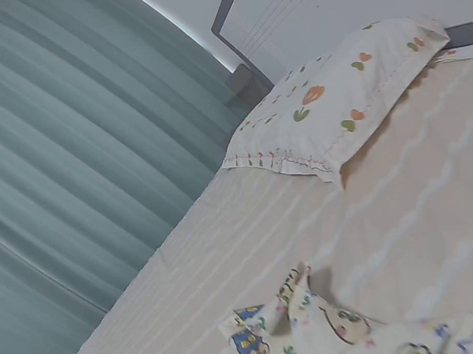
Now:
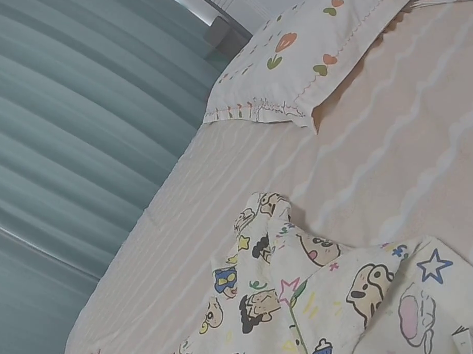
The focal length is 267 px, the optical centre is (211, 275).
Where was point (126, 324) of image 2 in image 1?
out of view
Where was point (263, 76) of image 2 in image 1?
[289, 128]
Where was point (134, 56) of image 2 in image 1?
[157, 98]
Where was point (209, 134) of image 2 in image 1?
[227, 180]
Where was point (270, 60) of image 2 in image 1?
[296, 112]
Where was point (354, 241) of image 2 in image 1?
[386, 315]
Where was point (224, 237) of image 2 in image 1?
[241, 292]
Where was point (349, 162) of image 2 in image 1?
[381, 224]
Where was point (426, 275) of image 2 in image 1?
out of view
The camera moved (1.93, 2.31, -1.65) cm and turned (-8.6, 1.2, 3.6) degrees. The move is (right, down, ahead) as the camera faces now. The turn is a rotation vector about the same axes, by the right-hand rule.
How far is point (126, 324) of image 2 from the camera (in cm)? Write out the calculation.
Same point in image 1: out of view, so can't triangulate
Depth: about 67.5 cm
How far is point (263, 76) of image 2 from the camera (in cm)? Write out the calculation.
Same point in image 1: (289, 128)
Lens distortion: too large to triangulate
Depth: about 41.0 cm
